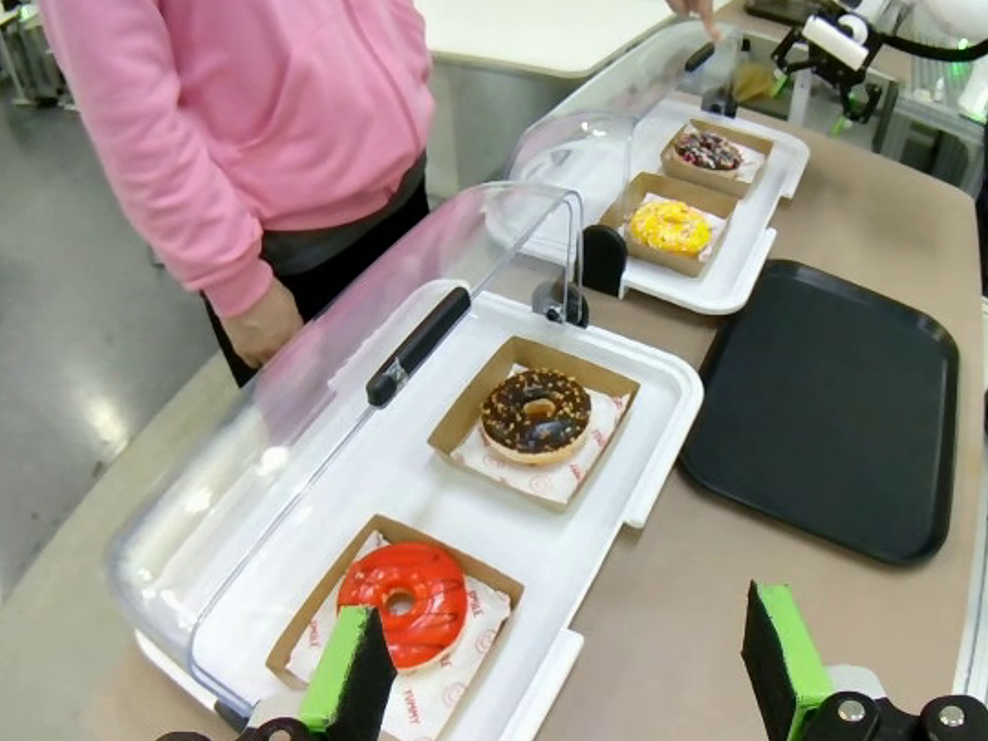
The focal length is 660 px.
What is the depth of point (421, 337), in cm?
36.6
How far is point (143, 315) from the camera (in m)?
1.898
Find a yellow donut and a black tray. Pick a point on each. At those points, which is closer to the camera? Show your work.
Yellow donut: at (672, 227), depth ≈ 71.7 cm
Black tray: at (824, 430), depth ≈ 57.9 cm
Comparison: 57.9 < 71.7
Closer: black tray
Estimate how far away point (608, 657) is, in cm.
45.0
